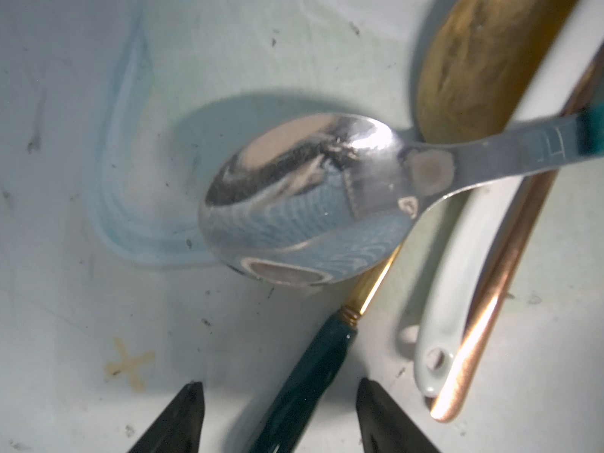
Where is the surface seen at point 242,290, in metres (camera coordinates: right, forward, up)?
(-0.022, 0.089, -0.022)

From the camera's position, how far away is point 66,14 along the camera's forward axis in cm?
7.8

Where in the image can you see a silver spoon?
(301,200)

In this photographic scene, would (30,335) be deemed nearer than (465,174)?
No

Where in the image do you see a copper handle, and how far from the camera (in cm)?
(493, 294), 8.5 cm

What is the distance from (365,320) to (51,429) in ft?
0.474

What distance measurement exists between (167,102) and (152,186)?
2.7 centimetres

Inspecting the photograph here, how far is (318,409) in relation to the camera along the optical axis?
0.096 meters

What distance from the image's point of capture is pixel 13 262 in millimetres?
90

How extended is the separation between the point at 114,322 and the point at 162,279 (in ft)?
0.090

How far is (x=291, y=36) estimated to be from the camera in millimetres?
78

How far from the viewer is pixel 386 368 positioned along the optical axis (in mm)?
92

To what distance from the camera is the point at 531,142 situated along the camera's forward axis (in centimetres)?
7.1

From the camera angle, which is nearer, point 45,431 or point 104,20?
point 104,20

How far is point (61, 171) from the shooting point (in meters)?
0.085

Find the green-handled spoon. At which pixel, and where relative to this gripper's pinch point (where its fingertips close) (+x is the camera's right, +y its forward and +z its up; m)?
[325, 349], offset (0.016, -0.002, 0.012)

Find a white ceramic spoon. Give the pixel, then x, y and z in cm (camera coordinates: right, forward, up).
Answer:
(449, 282), at (4.6, 8.4, -1.7)

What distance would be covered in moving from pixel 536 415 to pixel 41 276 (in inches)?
7.48

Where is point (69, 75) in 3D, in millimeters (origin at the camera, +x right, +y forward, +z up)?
(-78, 81, 47)

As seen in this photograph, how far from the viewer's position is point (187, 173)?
0.084 m
